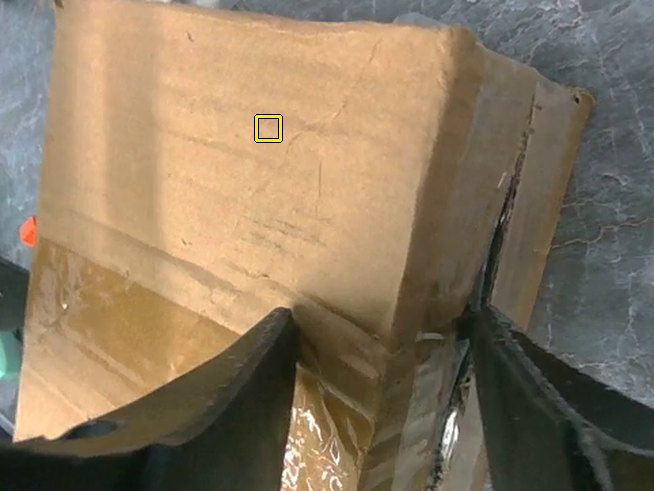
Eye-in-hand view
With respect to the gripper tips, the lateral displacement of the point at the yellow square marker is 2.9 cm to the left.
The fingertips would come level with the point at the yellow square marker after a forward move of 3.5 cm.
